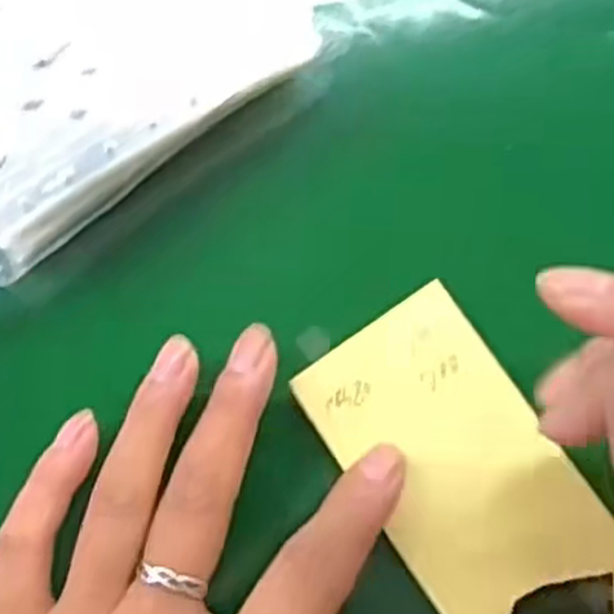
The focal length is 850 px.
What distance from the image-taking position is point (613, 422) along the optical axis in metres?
0.200

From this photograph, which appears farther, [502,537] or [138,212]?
[138,212]

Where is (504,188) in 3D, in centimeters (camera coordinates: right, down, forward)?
(7.1, -4.5, 31.5)

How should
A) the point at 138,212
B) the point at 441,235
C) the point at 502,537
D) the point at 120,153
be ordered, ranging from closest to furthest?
1. the point at 120,153
2. the point at 502,537
3. the point at 138,212
4. the point at 441,235

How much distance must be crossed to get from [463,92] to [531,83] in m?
0.023

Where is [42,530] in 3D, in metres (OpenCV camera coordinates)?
(-0.069, 0.056, 0.224)

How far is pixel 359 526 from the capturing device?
0.776 feet

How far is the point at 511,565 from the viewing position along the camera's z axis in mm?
257

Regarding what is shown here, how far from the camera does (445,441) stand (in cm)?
25.8

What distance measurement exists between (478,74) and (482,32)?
1.5cm

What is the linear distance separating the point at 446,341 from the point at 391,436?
3.2 centimetres

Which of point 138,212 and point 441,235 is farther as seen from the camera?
point 441,235

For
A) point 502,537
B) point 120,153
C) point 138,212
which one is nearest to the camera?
point 120,153

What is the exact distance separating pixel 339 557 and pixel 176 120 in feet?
0.403

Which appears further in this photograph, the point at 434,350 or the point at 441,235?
the point at 441,235

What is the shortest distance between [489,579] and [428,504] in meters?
0.025

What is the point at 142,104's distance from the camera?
0.752ft

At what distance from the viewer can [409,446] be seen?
0.256 m

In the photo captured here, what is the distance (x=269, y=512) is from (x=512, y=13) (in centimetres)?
18.1

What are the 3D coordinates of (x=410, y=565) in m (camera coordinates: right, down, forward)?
(0.027, 0.069, 0.251)

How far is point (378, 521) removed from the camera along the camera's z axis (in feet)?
0.788

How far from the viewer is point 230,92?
0.778 ft

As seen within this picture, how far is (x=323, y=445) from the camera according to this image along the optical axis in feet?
0.826
